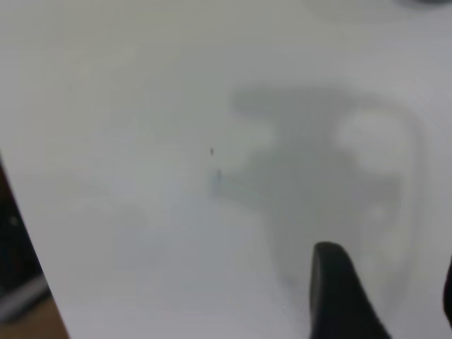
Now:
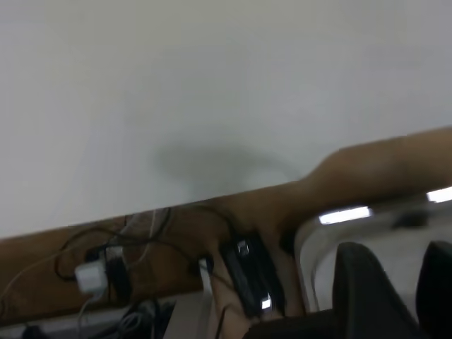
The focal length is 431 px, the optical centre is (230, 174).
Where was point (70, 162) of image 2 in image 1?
[221, 322]
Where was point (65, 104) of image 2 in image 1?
[210, 262]
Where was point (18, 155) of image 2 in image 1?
[167, 314]
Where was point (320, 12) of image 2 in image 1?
out of view
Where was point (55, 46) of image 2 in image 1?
[194, 202]
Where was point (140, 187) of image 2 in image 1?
out of view
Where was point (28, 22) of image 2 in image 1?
[165, 180]
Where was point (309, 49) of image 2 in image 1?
out of view
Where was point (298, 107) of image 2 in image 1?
out of view
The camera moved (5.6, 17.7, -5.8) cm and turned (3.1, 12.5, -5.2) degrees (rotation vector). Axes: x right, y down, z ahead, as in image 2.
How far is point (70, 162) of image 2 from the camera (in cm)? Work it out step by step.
Same point in image 1: (221, 322)
Lens distortion: small
With the camera's turn undone = (221, 322) rotated by (-3.1, -12.5, 5.2) degrees = (108, 348)
Shift in y = 348 - 162 = 186 px
Pixels from centre = 348 - 174 = 174 px
Depth = (focal length · move down - pixels from centre · move ahead) / shift = (431 · 17.7 - 174 · (-5.8)) / 186 = (7628.7 - (-1009.2)) / 186 = 8637.9 / 186 = 46.4 cm
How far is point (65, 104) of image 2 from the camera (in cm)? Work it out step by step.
Same point in image 1: (210, 262)
Lens distortion: small
With the camera's turn undone = (210, 262) rotated by (-3.1, -12.5, 5.2) degrees = (103, 284)
Shift in y = 284 - 104 = 180 px
Pixels from centre = 284 - 174 = 110 px
Depth = (focal length · move down - pixels from centre · move ahead) / shift = (431 · 17.7 - 110 · (-5.8)) / 180 = (7628.7 - (-638)) / 180 = 8266.7 / 180 = 45.9 cm
